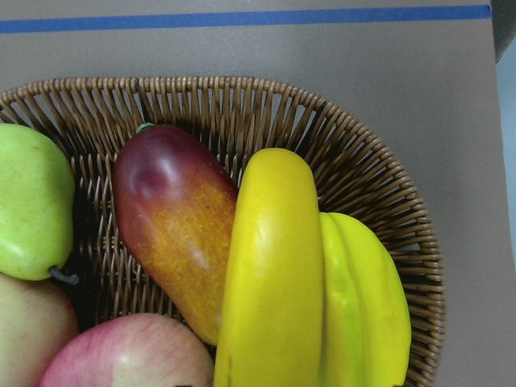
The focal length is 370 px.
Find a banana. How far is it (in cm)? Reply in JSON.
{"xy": [271, 330], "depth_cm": 12.3}
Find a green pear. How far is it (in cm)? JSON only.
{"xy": [36, 175], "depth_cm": 18.3}
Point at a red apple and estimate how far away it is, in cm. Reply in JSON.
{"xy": [140, 350], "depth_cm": 15.6}
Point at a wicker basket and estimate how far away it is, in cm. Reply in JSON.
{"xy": [240, 116], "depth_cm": 21.0}
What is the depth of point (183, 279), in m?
0.167
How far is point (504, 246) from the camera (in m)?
0.226
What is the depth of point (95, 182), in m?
0.235
